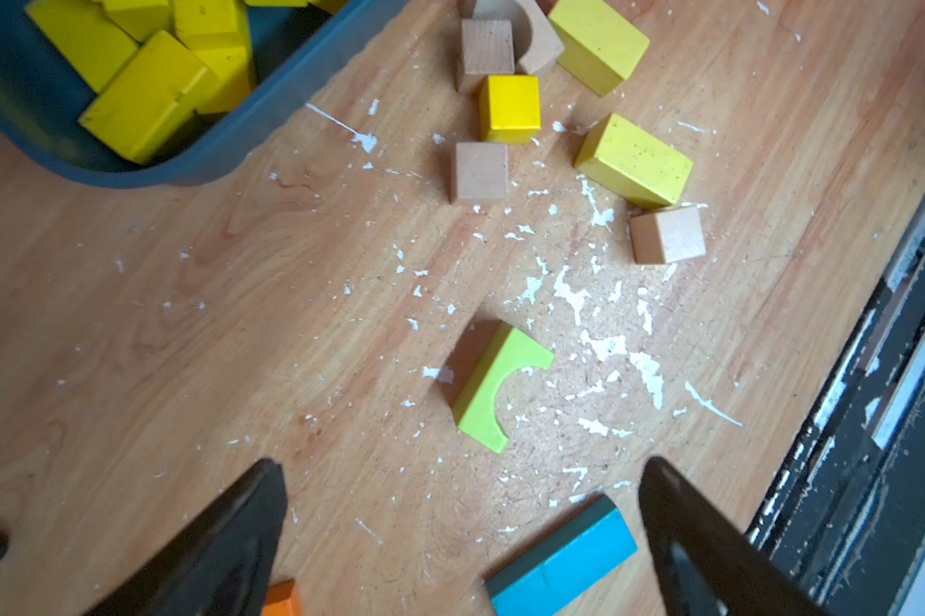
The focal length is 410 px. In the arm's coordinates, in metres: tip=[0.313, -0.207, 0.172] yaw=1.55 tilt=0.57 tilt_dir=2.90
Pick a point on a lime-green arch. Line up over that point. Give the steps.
Lime-green arch: pixel (494, 386)
Spot straight below the gripper: (425, 360)
Error right in the image ≈ 0.036 m
Error up in the image ≈ -0.009 m
Image right, in the arm's axes = (cos(yaw), sin(yaw)) = (cos(1.55), sin(1.55)) = (0.021, 1.000)
Image up, in the arm's axes = (-sin(yaw), cos(yaw)) = (-1.000, 0.021)
Move = error right × image right + error up × image up = 0.036 × (0.021, 1.000) + (-0.009) × (-1.000, 0.021) = (0.010, 0.036) m
New position = tip + move = (0.313, -0.207) + (0.010, 0.036) = (0.323, -0.171) m
Distance to move = √(0.010² + 0.036²) = 0.037 m
Lined up already (within 0.02 m)? 0.037 ≥ 0.02, so no
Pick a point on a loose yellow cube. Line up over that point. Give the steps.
Loose yellow cube: pixel (508, 107)
Spot straight below the gripper: (425, 360)
Error right in the image ≈ 0.045 m
Error up in the image ≈ 0.136 m
Image right, in the arm's axes = (cos(yaw), sin(yaw)) = (cos(1.55), sin(1.55)) = (0.021, 1.000)
Image up, in the arm's axes = (-sin(yaw), cos(yaw)) = (-1.000, 0.021)
Move = error right × image right + error up × image up = 0.045 × (0.021, 1.000) + 0.136 × (-1.000, 0.021) = (-0.135, 0.048) m
New position = tip + move = (0.313, -0.207) + (-0.135, 0.048) = (0.178, -0.159) m
Distance to move = √((-0.135)² + 0.048²) = 0.143 m
Lined up already (within 0.02 m)? 0.143 ≥ 0.02, so no
